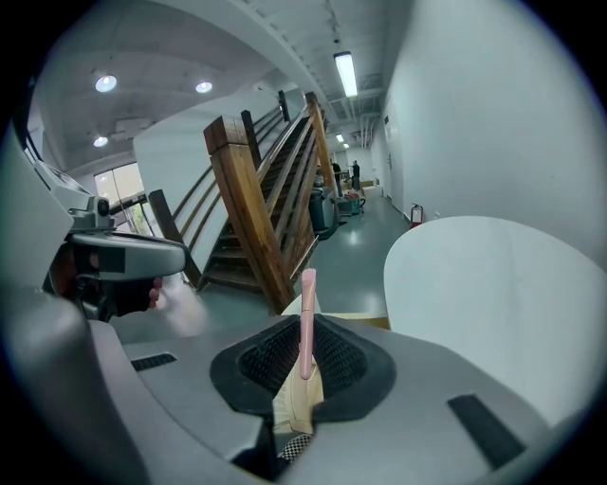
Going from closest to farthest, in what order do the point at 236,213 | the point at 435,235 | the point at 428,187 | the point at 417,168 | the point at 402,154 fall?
the point at 435,235 < the point at 236,213 < the point at 428,187 < the point at 417,168 < the point at 402,154

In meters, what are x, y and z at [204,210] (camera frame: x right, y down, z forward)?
(-1.476, -0.503, 1.760)

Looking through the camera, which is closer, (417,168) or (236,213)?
(236,213)

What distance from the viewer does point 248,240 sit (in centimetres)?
77.8

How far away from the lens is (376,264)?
1.413 metres

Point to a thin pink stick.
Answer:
(307,307)

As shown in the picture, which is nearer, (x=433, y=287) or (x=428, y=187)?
(x=433, y=287)

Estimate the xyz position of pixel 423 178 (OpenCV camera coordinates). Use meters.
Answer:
(1.269, -0.741, 1.235)

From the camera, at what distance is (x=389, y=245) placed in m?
1.657

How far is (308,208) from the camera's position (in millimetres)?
1970

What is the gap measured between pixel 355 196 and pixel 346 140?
238.1 cm

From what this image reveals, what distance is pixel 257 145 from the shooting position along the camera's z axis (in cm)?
261.4

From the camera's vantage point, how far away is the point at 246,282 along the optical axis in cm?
134.6

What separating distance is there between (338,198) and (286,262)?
81.80 inches

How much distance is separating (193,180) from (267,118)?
283.5 cm

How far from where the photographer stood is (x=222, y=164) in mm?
594

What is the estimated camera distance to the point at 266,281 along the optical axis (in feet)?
2.999

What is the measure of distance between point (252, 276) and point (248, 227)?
33.07 inches
